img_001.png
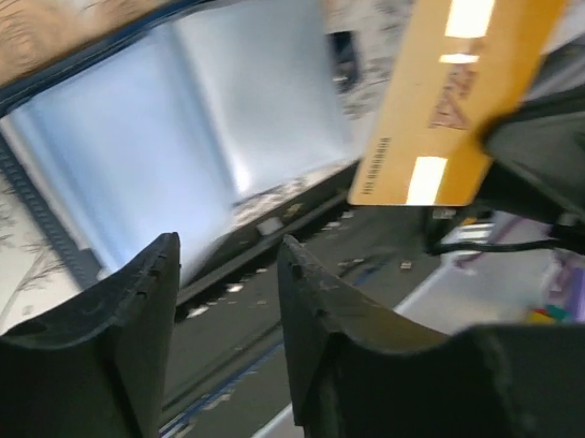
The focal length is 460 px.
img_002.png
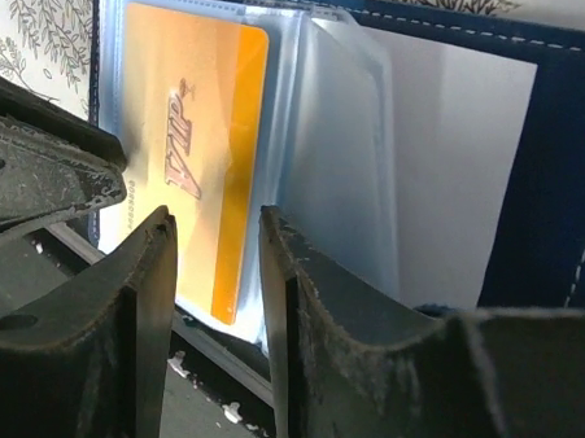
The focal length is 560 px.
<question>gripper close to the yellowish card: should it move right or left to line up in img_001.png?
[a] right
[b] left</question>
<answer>a</answer>
